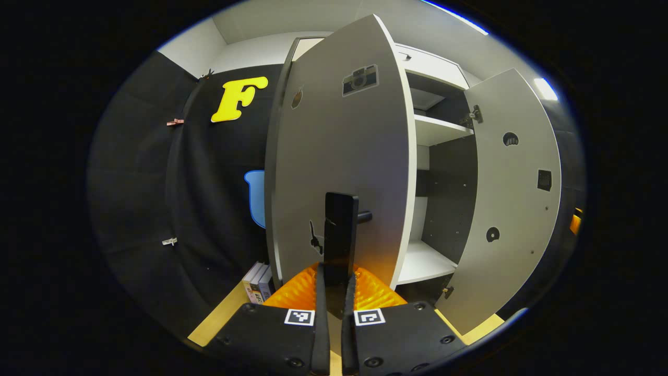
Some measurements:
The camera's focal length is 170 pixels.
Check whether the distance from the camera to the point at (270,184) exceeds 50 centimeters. no
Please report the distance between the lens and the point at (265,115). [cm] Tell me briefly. About 67.3 centimeters.
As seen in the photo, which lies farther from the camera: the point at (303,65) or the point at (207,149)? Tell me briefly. I think the point at (207,149).
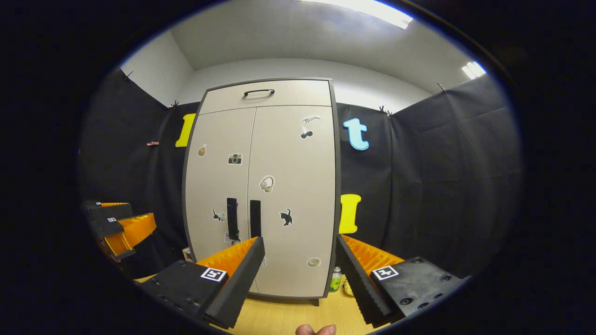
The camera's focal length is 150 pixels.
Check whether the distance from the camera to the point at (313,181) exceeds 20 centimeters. yes
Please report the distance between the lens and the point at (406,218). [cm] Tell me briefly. About 68.6 centimeters.
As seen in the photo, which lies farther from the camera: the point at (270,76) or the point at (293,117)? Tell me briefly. I think the point at (270,76).
